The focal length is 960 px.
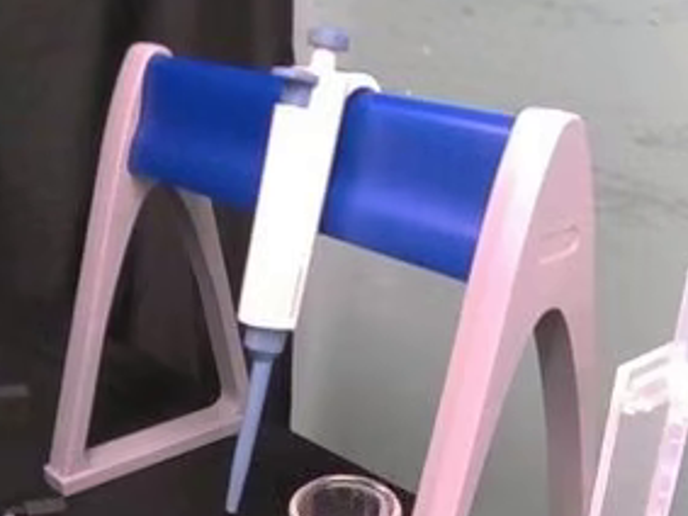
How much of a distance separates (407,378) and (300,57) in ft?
1.15

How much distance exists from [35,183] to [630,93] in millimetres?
532

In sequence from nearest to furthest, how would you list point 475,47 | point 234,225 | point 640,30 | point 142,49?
point 142,49
point 640,30
point 475,47
point 234,225

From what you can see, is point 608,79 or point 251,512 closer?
point 251,512

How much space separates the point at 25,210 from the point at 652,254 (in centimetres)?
56.5

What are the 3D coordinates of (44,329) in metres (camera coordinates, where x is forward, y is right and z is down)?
(0.849, -0.272, 0.065)

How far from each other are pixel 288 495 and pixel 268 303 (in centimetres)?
21.7

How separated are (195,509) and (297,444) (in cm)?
11.2

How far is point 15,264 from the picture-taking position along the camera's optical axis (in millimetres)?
920

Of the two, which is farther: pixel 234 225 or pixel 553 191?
pixel 234 225

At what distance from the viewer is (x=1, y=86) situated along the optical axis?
855 millimetres

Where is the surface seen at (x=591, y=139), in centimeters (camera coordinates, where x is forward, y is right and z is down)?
(82.0, 20.2, -9.5)

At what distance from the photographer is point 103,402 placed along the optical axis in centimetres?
72.4

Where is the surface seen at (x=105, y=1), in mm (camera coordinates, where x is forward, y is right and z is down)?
(881, -218, -232)

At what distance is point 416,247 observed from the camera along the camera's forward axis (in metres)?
0.43

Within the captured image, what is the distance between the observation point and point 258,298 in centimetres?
45.0

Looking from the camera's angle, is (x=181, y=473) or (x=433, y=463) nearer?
(x=433, y=463)

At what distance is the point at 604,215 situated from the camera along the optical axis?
82.6cm

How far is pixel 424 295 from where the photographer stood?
0.97 meters

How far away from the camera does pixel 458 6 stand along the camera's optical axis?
2.899ft

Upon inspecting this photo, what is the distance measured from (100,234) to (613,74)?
1.450 feet

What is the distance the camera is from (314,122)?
0.44 m

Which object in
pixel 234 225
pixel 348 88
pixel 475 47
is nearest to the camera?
pixel 348 88
